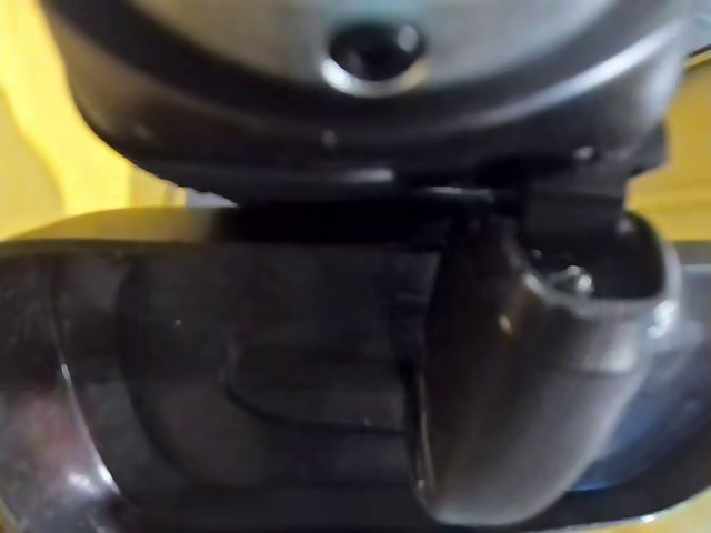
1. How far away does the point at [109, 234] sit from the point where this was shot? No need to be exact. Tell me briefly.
8cm, roughly.
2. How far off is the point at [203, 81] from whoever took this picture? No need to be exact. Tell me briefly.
4cm or so.
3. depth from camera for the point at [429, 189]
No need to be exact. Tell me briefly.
About 6cm from the camera.
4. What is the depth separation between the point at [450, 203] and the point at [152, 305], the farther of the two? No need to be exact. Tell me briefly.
Roughly 4cm.
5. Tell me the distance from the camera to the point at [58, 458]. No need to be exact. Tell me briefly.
The camera is 12cm from the point at [58, 458].
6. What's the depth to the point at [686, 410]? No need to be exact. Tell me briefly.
Estimated at 13cm.
